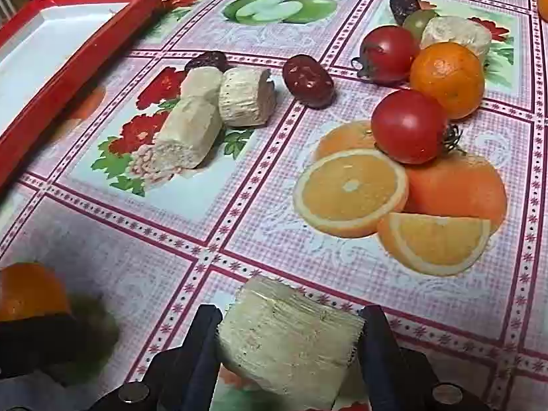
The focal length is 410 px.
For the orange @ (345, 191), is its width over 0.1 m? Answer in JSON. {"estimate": false}
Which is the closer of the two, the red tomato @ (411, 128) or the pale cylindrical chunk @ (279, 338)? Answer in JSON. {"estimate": "pale cylindrical chunk"}
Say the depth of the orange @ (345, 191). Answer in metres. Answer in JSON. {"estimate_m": 0.171}
